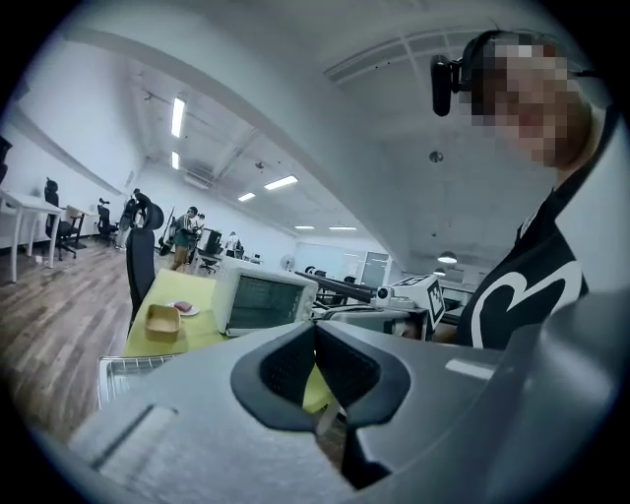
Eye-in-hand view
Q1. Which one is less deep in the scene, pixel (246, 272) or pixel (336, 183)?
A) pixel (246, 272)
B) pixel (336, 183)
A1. A)

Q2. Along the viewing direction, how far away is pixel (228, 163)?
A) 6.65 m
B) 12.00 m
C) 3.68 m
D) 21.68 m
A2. C)

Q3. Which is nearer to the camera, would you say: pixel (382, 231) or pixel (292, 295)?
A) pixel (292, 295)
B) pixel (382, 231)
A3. A)

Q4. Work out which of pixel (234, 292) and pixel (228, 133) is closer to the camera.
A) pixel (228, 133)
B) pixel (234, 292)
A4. B)

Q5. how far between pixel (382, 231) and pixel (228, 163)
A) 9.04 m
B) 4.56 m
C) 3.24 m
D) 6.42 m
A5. B)

